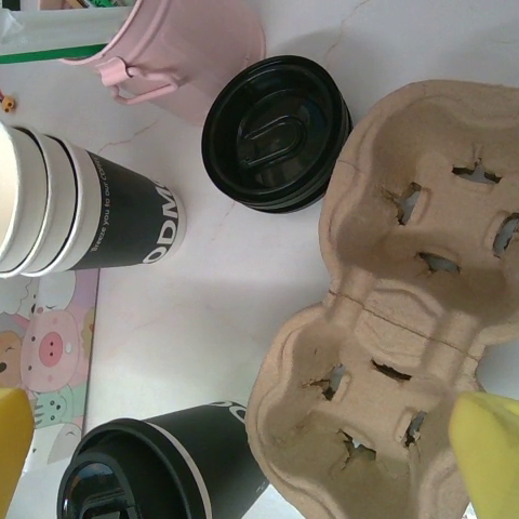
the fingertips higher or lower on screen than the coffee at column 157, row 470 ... higher
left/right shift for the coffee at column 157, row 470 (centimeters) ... 3.8 left
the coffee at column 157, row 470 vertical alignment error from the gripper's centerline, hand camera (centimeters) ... 10.0 down
